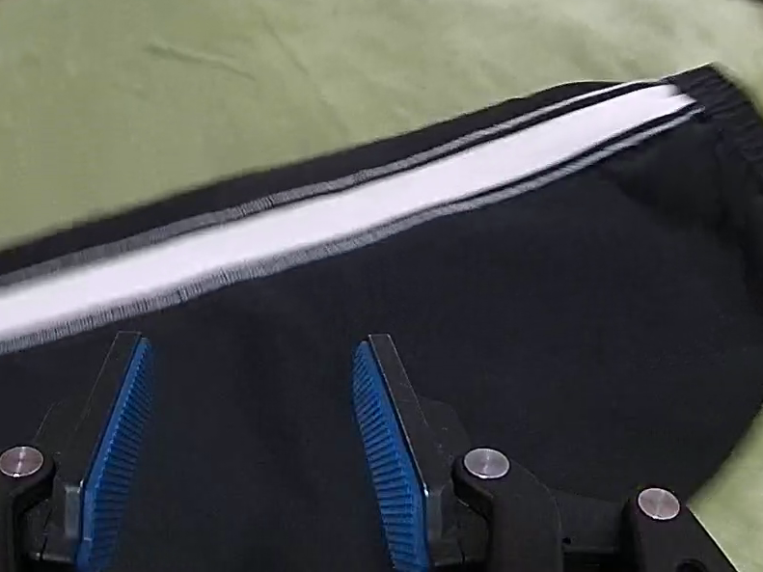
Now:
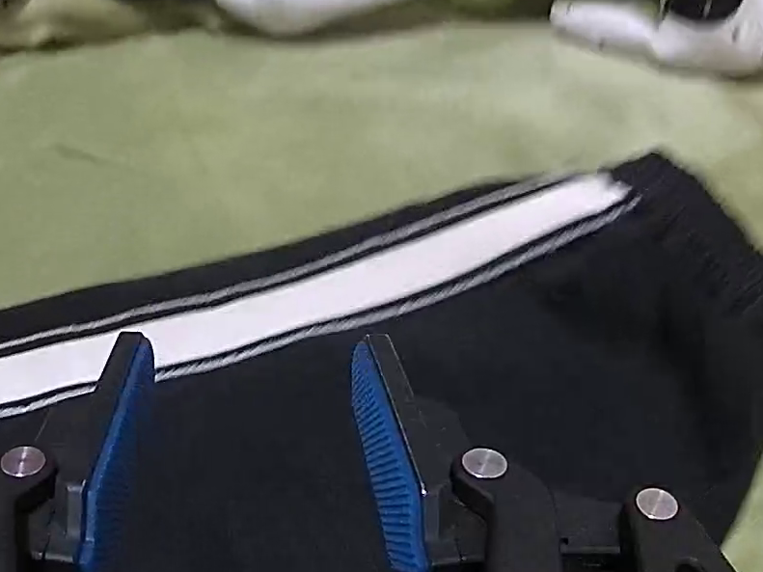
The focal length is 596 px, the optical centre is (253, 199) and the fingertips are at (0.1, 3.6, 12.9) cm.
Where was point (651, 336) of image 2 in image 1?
[711, 221]
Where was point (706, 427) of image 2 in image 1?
[753, 300]
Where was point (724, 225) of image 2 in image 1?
out of view
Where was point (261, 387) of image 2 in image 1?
[361, 275]
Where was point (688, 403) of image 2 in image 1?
[739, 280]
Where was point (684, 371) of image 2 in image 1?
[735, 254]
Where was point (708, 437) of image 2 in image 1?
[755, 308]
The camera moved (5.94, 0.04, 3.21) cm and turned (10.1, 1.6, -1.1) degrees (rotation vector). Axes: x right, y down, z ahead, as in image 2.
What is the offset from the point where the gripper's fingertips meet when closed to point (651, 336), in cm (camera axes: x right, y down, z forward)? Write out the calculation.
In image 1: (711, 221)
Lens distortion: too large to triangulate
Depth by eye ≈ 22.1 cm
Right of the camera ≈ 18.0 cm
Down from the camera ≈ 6.2 cm
Offset = (right, down, depth) − fingertips = (18.0, 6.2, 22.1) − (0.1, 3.6, 12.9) = (17.9, 2.6, 9.2) cm
Between the fingers? no
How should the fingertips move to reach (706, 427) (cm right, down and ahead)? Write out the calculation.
In image 1: (753, 300)
Lens distortion: too large to triangulate
Depth by eye ≈ 17.6 cm
Right of the camera ≈ 18.4 cm
Down from the camera ≈ 9.3 cm
Offset = (right, down, depth) − fingertips = (18.4, 9.3, 17.6) − (0.1, 3.6, 12.9) = (18.3, 5.7, 4.7) cm
Between the fingers? no
